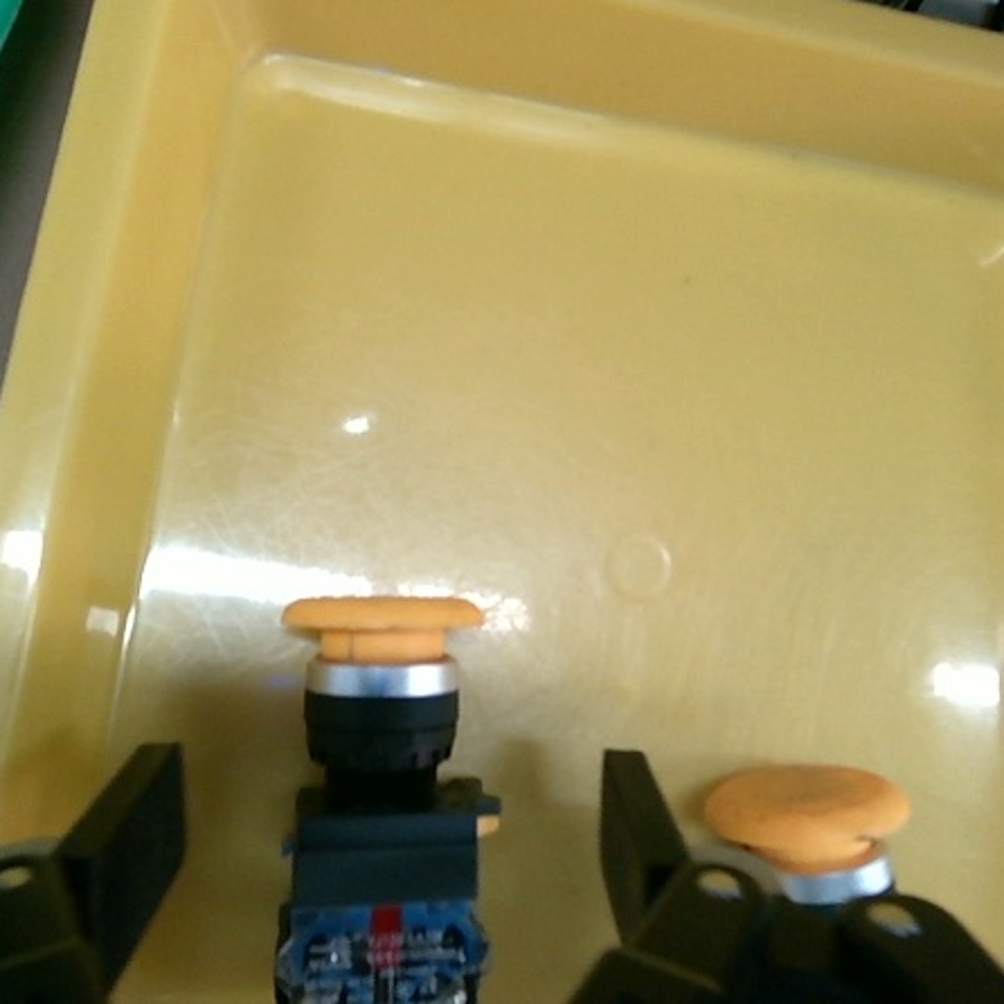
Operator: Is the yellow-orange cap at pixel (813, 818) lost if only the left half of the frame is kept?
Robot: Yes
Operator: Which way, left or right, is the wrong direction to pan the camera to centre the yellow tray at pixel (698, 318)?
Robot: Left
